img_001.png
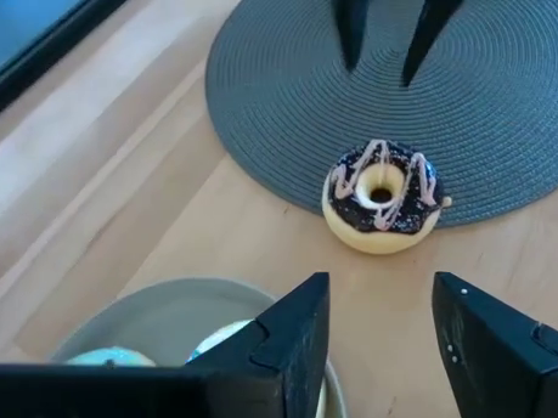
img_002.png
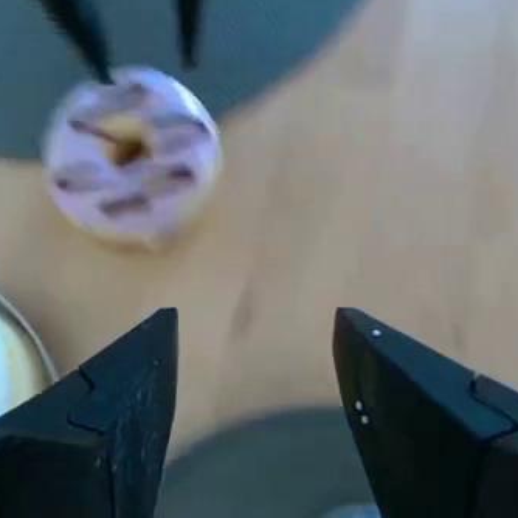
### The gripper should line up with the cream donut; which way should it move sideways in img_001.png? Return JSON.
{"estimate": "right"}

